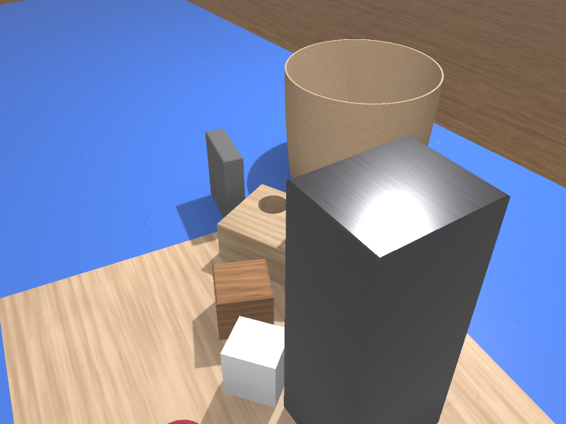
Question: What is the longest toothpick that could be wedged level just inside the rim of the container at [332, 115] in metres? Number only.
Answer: 0.127

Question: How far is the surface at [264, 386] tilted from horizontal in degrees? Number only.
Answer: 90

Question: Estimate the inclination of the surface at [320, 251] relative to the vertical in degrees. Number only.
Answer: 0

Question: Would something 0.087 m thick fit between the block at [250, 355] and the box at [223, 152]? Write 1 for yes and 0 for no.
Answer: 1

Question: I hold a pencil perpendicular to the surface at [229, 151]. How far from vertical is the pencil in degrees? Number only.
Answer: 0

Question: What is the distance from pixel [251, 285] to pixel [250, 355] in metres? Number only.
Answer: 0.054

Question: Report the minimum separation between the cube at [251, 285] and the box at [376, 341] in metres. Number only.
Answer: 0.048

